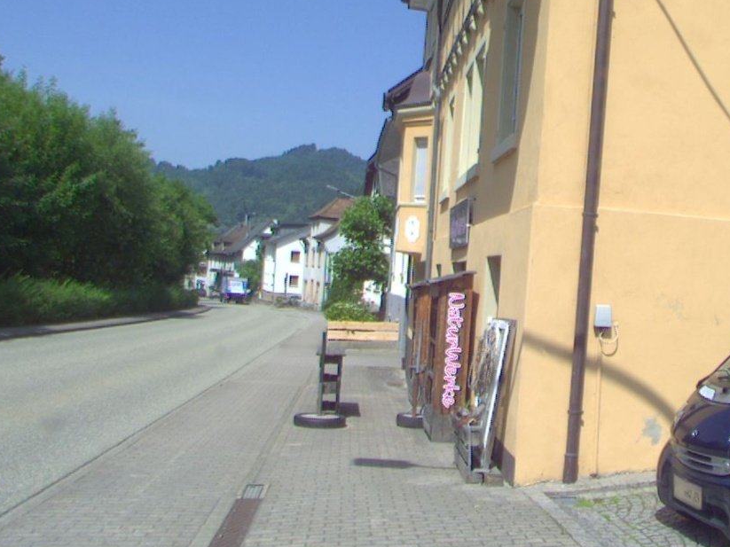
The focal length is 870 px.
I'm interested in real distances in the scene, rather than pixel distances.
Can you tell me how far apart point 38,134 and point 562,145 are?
119 feet

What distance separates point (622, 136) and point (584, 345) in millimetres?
1782

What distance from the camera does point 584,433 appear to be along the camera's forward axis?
287 inches

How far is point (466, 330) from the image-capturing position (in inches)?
390

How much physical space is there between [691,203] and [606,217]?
808mm

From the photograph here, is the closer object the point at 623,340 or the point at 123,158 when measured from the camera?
the point at 623,340

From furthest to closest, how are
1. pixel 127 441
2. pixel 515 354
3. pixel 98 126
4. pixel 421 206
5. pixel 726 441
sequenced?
1. pixel 98 126
2. pixel 421 206
3. pixel 127 441
4. pixel 515 354
5. pixel 726 441

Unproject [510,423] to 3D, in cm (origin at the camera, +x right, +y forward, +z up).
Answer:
(131, 761, -128)

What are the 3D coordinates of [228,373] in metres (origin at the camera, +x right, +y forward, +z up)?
(-2.73, 18.50, -2.00)

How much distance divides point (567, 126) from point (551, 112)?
18 centimetres

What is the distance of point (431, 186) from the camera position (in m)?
18.4

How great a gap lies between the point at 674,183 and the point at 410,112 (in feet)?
40.1

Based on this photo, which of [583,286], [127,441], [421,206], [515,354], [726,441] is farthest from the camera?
[421,206]

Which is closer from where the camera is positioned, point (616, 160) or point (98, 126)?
point (616, 160)

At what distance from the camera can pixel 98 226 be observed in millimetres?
46247

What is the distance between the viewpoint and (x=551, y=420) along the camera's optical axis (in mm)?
7275

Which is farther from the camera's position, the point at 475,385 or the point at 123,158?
the point at 123,158

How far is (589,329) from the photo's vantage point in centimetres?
729

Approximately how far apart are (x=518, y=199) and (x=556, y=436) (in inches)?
90.6

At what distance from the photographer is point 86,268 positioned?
47035mm

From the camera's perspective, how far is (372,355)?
25597 millimetres

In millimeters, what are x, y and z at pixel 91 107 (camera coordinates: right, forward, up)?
(-12681, 43884, 7542)

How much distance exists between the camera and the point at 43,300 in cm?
3198
